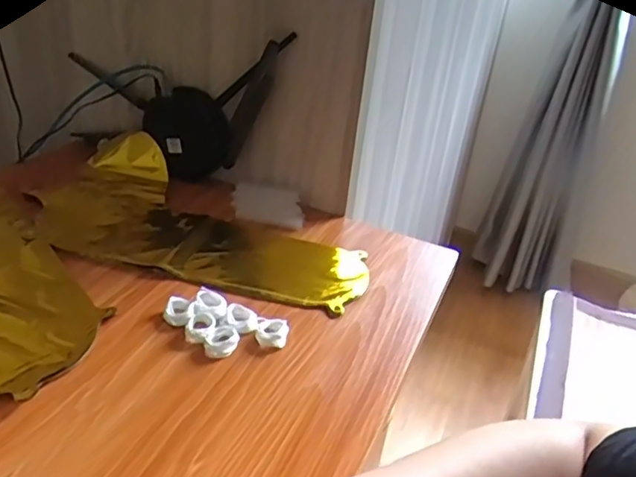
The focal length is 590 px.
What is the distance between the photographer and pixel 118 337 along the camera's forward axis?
49.2 centimetres

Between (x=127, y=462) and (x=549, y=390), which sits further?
(x=549, y=390)

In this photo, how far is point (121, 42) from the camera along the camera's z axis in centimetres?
74.5

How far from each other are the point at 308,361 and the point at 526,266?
154.5 cm

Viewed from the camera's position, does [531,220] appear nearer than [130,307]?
No

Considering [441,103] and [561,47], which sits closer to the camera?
[441,103]

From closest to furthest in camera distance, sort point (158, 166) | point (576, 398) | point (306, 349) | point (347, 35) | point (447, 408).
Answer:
point (306, 349) < point (347, 35) < point (158, 166) < point (576, 398) < point (447, 408)

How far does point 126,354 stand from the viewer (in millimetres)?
477

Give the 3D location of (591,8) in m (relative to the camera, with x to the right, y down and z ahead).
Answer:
(0.746, -0.627, 1.619)

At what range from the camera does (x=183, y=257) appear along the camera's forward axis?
2.162ft

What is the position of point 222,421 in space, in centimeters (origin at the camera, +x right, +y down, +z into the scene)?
(-7.0, 13.4, 43.4)

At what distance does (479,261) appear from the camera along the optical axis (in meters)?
1.92

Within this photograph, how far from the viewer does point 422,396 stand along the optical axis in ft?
4.81

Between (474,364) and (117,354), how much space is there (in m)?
1.11

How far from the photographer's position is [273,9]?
64.2cm

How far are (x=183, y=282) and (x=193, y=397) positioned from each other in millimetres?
149

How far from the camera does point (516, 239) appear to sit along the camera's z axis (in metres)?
1.85

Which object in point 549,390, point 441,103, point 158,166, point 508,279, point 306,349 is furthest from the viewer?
point 508,279

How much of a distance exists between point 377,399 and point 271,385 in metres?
0.08

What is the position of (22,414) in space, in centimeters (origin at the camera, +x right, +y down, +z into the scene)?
(-20.8, 12.3, 41.7)

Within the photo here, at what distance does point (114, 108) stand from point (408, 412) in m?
1.04

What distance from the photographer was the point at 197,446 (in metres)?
0.41

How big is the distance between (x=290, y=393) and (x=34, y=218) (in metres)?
0.37
